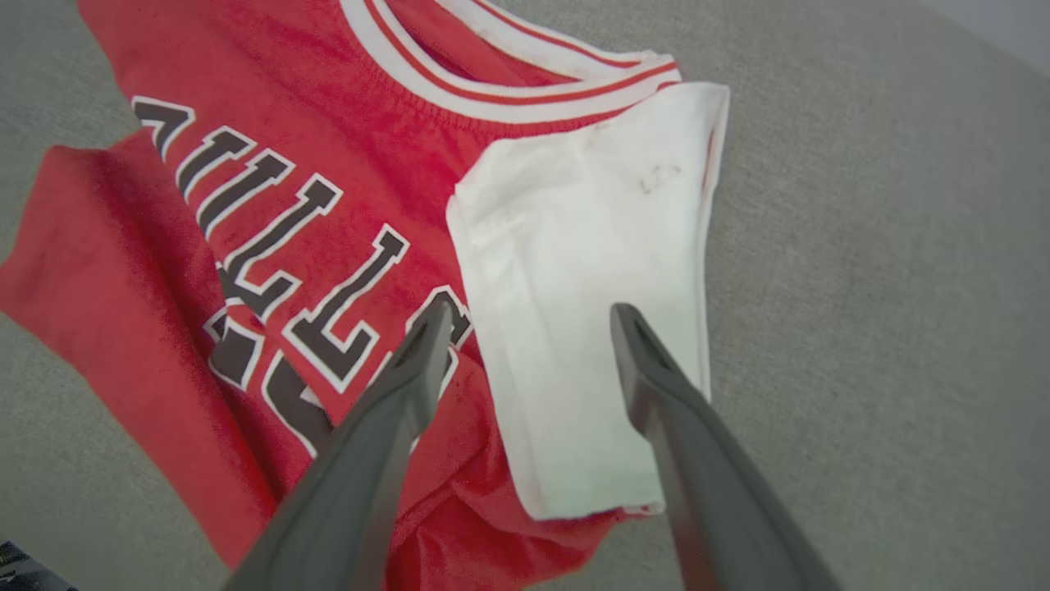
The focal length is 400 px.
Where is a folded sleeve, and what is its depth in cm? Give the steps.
Position in the image: (591, 287)
Endpoints: (565, 518), (589, 125)
Span in pixels = √((589 - 565)² + (518 - 125)²) = 394 px
Physical span ≈ 13.6 cm
Depth = focal length · physical span / span in pixels = 400 · 13.6 / 394 = 13.8 cm
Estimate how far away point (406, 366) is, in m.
0.087
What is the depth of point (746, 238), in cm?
17.7
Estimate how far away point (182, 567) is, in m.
0.149
